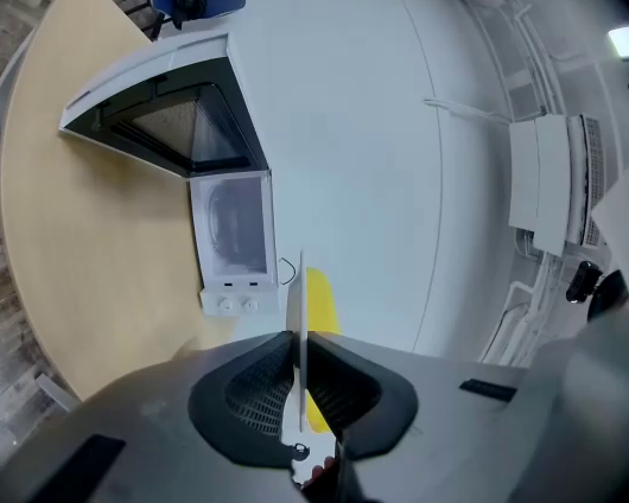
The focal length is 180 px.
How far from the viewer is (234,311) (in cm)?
46.3

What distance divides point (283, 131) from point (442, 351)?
2.428m

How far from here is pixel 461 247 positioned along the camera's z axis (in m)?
1.244

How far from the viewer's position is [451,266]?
1276mm

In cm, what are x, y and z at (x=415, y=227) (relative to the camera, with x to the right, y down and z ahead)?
(67.7, -15.6, 112.3)

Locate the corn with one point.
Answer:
(319,297)

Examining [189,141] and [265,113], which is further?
[265,113]

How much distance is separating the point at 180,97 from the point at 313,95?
0.995m

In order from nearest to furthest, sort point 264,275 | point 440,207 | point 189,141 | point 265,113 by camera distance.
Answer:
point 189,141 → point 264,275 → point 265,113 → point 440,207

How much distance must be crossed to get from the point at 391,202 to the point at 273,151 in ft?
2.457

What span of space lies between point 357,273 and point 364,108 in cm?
100.7

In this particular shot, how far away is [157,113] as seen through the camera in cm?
12.6

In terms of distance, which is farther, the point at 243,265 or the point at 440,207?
the point at 440,207

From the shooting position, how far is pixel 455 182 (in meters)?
1.082

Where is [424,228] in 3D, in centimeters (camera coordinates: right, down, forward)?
(74.9, -15.1, 113.7)

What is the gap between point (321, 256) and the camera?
42.37 inches

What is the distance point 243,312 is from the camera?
0.467 meters

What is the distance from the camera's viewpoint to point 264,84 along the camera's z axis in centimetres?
73.9
